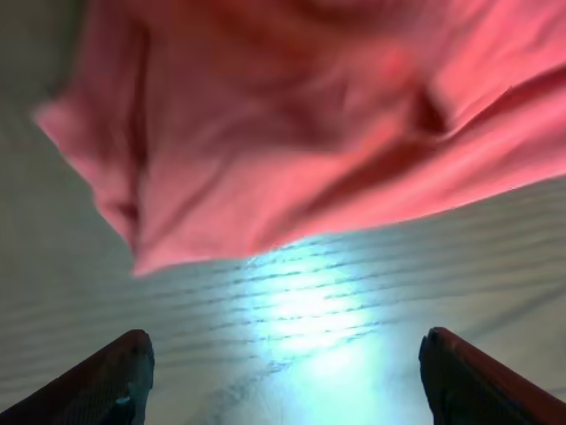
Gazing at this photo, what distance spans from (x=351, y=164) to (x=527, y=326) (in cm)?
13.6

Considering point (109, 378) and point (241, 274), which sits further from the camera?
point (241, 274)

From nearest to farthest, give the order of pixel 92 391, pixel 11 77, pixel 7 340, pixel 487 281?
pixel 92 391 < pixel 11 77 < pixel 7 340 < pixel 487 281

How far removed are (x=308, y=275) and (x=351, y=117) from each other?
0.072 meters

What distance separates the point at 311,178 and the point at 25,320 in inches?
5.38

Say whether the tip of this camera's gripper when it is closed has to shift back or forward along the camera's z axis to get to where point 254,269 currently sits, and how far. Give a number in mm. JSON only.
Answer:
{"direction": "forward", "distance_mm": 75}

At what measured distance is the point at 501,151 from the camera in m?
0.166

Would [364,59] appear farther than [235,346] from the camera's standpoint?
No

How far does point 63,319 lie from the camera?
166 mm

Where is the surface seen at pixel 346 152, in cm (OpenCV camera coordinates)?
(2.6, -2.4, 15.7)

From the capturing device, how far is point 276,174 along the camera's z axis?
157mm

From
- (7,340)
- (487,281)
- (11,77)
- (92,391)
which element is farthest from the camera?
(487,281)

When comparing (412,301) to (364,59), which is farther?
(412,301)

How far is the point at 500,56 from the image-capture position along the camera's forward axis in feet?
0.500

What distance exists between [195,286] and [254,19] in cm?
11.0

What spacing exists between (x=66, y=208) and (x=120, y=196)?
0.022 metres

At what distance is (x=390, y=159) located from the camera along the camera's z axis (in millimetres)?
161

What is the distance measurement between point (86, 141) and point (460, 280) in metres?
0.176

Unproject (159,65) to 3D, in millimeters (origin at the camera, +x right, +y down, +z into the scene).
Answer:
(-45, -53, 139)

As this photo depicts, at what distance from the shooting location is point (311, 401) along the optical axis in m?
0.198

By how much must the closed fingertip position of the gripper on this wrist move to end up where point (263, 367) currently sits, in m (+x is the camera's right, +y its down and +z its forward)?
(-0.010, 0.042, 0.092)

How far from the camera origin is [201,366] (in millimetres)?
182

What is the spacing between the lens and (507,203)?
17.5 centimetres

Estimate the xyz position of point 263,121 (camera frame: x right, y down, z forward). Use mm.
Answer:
(-8, -36, 149)

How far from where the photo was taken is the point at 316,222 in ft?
0.543

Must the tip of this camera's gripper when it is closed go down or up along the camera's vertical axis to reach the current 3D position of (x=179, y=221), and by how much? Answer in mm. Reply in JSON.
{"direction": "up", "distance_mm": 30}

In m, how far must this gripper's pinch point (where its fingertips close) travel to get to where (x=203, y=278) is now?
0.081
